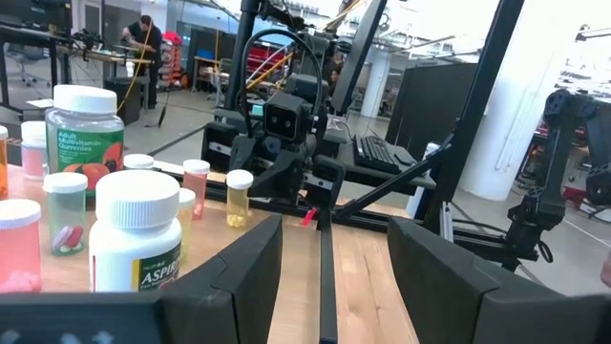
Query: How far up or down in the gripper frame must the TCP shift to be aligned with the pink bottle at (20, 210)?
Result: The gripper should go 1.1 inches down.
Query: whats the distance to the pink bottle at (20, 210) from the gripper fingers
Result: That's about 7.8 inches.
